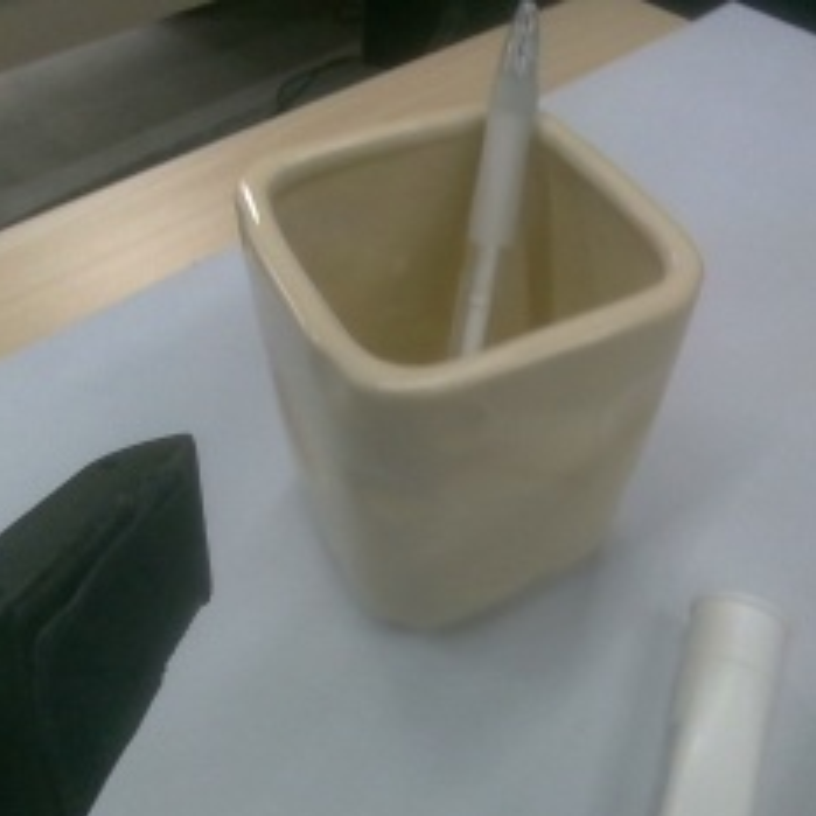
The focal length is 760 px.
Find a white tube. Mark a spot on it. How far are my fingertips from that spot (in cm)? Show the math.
Where the fingertips would meet: pixel (528, 464), depth ≈ 11.2 cm
White tube: pixel (740, 632), depth ≈ 19.1 cm
Ahead = object depth - fingertip depth = 19.1 - 11.2 = 7.9 cm
Right of the fingertips ≈ 6.1 cm
Down from the fingertips ≈ 4.7 cm
Distance = sqrt(ahead^2 + right^2 + down^2) = sqrt(7.9^2 + 6.1^2 + 4.7^2) = 11.0 cm
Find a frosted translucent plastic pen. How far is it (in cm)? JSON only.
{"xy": [513, 96], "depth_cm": 17.1}
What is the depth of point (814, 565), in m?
0.229
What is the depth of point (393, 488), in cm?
14.9
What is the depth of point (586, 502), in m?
0.187
